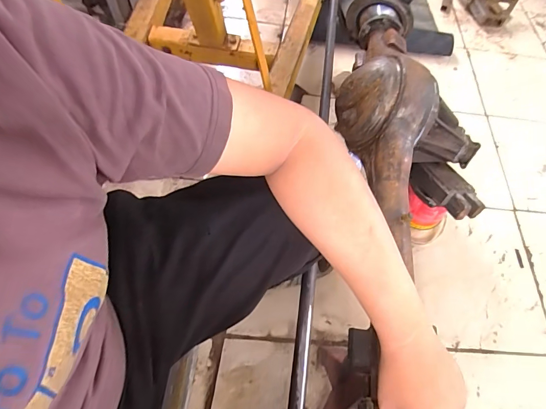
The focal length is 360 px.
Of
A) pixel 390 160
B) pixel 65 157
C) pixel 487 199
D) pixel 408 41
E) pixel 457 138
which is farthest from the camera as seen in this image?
pixel 408 41

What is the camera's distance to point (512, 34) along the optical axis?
1.298m

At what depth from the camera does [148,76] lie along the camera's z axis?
276mm

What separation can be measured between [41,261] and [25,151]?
0.080m

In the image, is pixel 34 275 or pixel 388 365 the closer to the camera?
pixel 34 275

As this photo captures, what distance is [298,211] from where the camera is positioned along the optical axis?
1.264ft

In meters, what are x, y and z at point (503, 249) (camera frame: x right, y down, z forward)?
(0.645, 0.125, 0.915)

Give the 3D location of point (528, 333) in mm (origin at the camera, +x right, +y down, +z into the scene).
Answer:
(635, 317, 827)

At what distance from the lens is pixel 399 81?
0.678m

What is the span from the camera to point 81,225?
297 mm

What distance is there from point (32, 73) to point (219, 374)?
0.742 metres

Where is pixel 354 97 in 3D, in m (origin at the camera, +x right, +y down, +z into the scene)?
(0.186, -0.242, 0.750)

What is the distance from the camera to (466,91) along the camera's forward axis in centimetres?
119.4

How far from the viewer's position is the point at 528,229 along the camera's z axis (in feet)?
3.093

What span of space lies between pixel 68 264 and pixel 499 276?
3.181 ft

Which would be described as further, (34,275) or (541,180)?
(541,180)

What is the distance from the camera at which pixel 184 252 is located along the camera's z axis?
1.465ft

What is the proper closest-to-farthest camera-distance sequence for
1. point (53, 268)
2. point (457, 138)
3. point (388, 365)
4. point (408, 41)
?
1. point (53, 268)
2. point (388, 365)
3. point (457, 138)
4. point (408, 41)

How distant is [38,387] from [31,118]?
17.0 centimetres

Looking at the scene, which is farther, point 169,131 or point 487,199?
point 487,199

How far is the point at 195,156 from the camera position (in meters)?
0.333

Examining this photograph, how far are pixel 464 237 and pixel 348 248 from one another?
73.2cm

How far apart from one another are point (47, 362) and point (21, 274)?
6.2 cm
